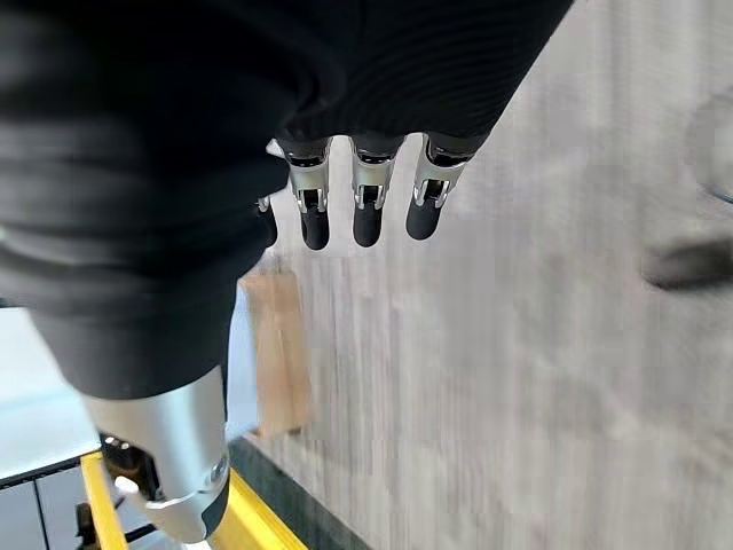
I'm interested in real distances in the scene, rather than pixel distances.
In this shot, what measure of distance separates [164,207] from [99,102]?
0.013 meters

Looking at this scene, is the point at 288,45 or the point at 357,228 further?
the point at 357,228

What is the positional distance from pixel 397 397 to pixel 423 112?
744mm

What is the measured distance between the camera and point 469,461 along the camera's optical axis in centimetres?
66.4

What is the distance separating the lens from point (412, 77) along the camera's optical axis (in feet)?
0.219

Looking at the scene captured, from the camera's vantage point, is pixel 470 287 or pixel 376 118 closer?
pixel 376 118

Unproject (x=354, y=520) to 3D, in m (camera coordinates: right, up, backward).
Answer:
(0.014, -0.603, -0.958)

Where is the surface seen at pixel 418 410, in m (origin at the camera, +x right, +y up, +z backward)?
(0.141, -0.240, -0.734)

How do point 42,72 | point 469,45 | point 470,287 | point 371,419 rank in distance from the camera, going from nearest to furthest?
point 42,72 < point 469,45 < point 470,287 < point 371,419

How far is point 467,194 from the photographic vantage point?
58.2 centimetres

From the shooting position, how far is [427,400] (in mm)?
715

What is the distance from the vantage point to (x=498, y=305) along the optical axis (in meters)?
0.577

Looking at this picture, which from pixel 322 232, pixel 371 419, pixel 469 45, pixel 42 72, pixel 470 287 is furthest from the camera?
pixel 371 419

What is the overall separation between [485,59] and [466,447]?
2.325 ft

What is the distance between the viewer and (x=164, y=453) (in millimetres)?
69

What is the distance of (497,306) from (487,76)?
0.553 meters

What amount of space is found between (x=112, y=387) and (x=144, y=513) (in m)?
0.037

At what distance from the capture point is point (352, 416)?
34.99 inches

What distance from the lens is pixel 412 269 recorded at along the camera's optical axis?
2.274 ft

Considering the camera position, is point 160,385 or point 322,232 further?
point 322,232

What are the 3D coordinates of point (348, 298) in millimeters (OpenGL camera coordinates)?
(-1, -14, -834)

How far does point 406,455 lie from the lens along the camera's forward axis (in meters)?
0.778

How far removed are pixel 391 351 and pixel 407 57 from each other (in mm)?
727
